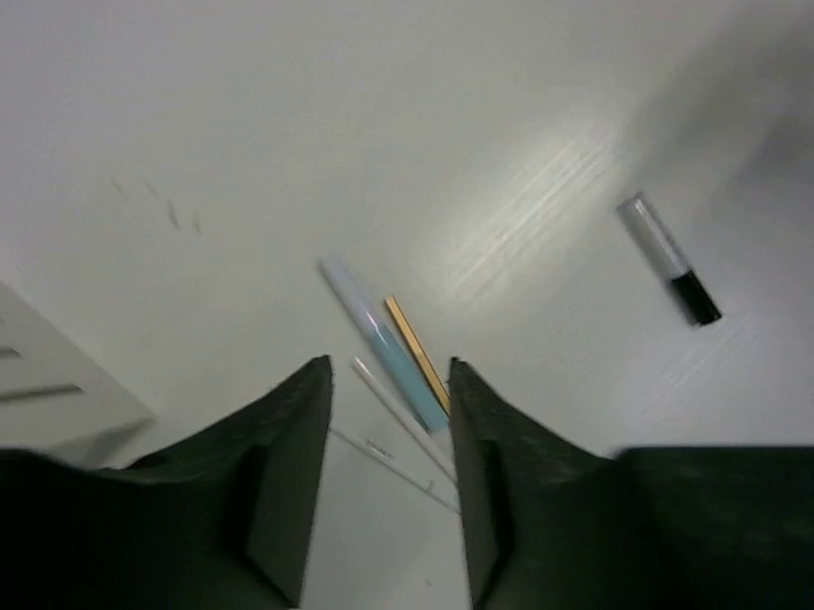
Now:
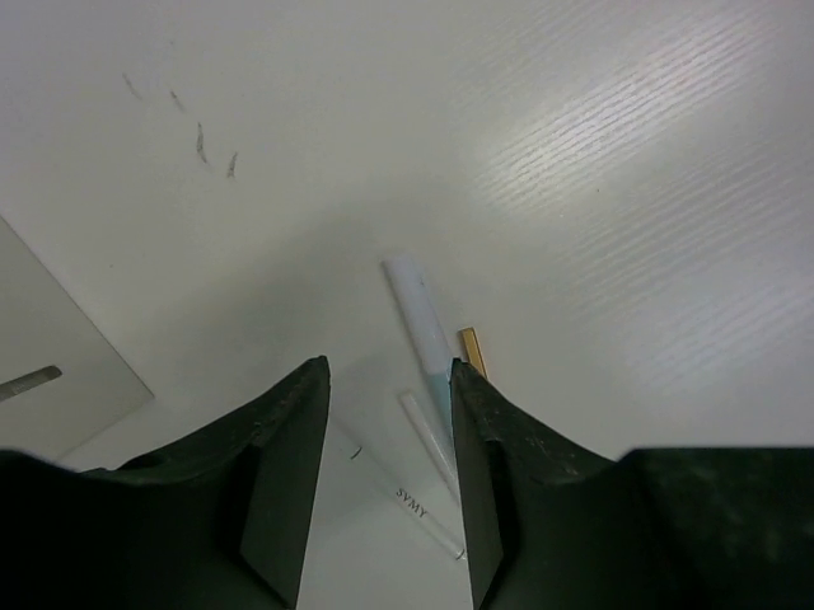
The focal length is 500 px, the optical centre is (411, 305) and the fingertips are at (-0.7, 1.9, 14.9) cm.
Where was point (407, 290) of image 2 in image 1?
[339, 279]
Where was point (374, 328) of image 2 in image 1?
[319, 312]
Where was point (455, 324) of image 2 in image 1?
[379, 296]
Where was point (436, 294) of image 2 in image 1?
[360, 277]
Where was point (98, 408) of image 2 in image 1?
[108, 413]
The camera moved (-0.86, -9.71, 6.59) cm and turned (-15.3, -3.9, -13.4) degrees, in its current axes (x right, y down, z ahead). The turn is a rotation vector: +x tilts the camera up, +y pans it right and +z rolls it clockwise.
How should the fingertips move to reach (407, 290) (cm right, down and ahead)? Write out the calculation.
Same point in image 1: (339, 279)
Lens distortion: small
With the camera's turn undone = (339, 279) rotated by (15.3, 3.9, 13.4) degrees = (395, 129)
Shift in y = 129 - 290 = -161 px
Pixels from centre = 129 - 305 = -176 px
Depth = (focal length * move down - pixels from centre * move ahead) / shift = (500 * (-9.71) - (-176) * 6.59) / (-161) = (-4855 - (-1159.84)) / (-161) = -3695.16 / (-161) = 23.0 cm
Right of the camera = (x - centre x) * depth / focal length = (407 - 411) * 23.0 / 500 = -0.2 cm
Down from the camera = (y - centre y) * depth / focal length = (290 - 305) * 23.0 / 500 = -0.7 cm
Offset = (right, down, depth) - fingertips = (-0.2, -0.7, 23.0) - (-0.7, 1.9, 14.9) = (0.5, -2.6, 8.1) cm
Between the fingers? no
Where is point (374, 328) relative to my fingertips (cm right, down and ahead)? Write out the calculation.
Same point in image 1: (319, 312)
Lens distortion: small
With the camera's turn undone = (319, 312) rotated by (15.3, 3.9, 13.4) degrees = (368, 159)
Shift in y = 159 - 328 = -169 px
Pixels from centre = 159 - 305 = -146 px
Depth = (focal length * move down - pixels from centre * move ahead) / shift = (500 * (-9.71) - (-146) * 6.59) / (-169) = (-4855 - (-962.14)) / (-169) = -3892.86 / (-169) = 23.0 cm
Right of the camera = (x - centre x) * depth / focal length = (374 - 411) * 23.0 / 500 = -1.7 cm
Down from the camera = (y - centre y) * depth / focal length = (328 - 305) * 23.0 / 500 = 1.1 cm
Offset = (right, down, depth) - fingertips = (-1.7, 1.1, 23.0) - (-0.7, 1.9, 14.9) = (-1.0, -0.8, 8.1) cm
Between the fingers? no
